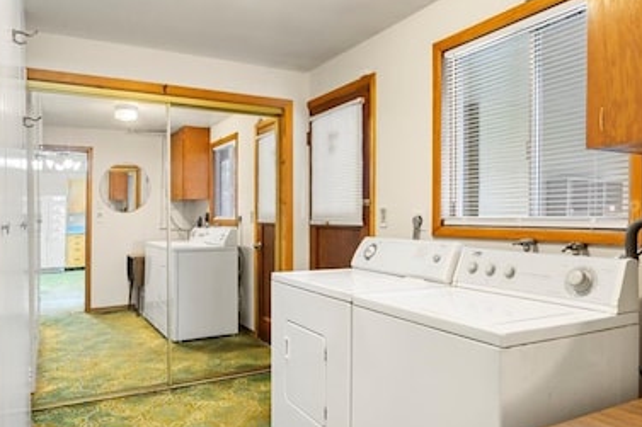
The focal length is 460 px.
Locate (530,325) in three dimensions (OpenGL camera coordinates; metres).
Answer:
(0.62, -0.33, -1.39)

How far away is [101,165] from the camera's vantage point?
344 centimetres

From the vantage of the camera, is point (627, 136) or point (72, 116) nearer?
point (627, 136)

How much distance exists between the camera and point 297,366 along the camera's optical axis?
2.25 m

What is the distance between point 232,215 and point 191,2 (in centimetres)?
191

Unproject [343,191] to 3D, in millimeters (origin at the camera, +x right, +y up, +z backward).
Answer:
(158, 165, -3446)

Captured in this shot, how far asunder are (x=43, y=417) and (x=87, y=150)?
185 centimetres

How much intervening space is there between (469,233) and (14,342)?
2086 mm

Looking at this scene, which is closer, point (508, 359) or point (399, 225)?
point (508, 359)

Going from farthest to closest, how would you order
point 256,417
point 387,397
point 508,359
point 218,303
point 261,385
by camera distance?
1. point 218,303
2. point 261,385
3. point 256,417
4. point 387,397
5. point 508,359

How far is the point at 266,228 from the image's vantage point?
4.13m

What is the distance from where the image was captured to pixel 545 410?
53.5 inches

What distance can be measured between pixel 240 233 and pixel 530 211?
259 centimetres

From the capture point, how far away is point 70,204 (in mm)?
3368

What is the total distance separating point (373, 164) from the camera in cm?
313

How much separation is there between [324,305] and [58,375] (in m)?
2.50

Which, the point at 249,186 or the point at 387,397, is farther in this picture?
the point at 249,186

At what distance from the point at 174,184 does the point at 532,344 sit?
2901 mm

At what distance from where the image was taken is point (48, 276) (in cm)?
333

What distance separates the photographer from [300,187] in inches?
151

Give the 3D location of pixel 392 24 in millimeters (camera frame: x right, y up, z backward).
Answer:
(454, 1219, -2984)

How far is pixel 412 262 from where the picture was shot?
243cm

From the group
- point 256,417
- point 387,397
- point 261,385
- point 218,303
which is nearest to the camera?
point 387,397
